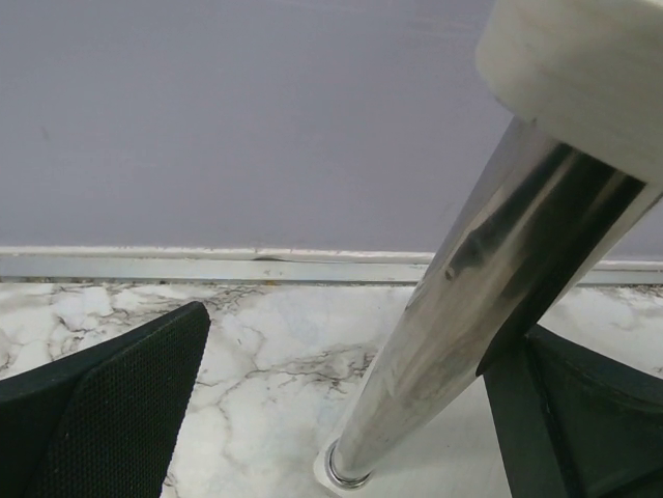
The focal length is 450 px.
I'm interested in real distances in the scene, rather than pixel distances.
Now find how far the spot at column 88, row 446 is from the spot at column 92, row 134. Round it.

29 centimeters.

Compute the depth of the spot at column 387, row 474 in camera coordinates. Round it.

27 centimeters.

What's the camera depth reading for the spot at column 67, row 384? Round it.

8 centimeters.

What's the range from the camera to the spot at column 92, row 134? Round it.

32 centimeters.

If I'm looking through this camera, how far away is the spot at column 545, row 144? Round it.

7 centimeters.

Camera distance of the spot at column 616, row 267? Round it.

47 centimeters.

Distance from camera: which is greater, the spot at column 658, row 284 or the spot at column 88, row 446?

The spot at column 658, row 284.

